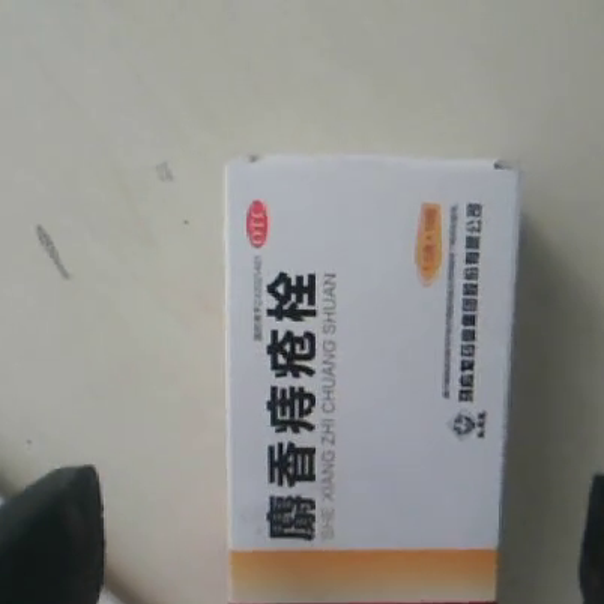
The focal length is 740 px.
| gripper centering move for the box at pixel (370, 266) | 0.00m right and 0.03m up |
| the box at pixel (370, 266) forward distance from tips along the tool axis | 0.04m |
